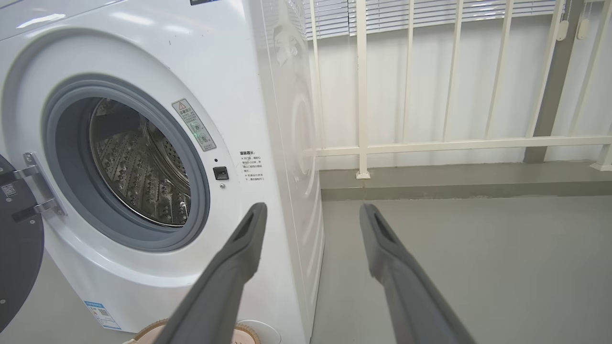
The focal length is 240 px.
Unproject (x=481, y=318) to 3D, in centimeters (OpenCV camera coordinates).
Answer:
(43.6, 36.0, 54.5)

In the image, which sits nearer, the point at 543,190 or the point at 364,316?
the point at 364,316

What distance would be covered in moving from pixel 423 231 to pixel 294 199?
68.1 centimetres

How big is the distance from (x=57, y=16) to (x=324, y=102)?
0.953 meters

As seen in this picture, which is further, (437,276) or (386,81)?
(386,81)

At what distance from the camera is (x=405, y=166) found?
1282 mm

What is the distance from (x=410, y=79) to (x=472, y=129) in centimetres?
40.2

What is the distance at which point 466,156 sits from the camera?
1.211m

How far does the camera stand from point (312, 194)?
612 millimetres

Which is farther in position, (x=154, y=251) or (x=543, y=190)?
(x=543, y=190)

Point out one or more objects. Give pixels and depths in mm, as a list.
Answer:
- white barred railing (453, 143): 1092 mm

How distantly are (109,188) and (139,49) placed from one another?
371 mm

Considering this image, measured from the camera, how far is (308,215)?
55.1 centimetres

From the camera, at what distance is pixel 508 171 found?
1130 millimetres

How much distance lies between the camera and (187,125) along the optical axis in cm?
35.2

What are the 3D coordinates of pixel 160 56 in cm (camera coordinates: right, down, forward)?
(-18.5, -14.9, 30.1)

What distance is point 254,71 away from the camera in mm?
292

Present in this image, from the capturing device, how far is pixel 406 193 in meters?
1.132
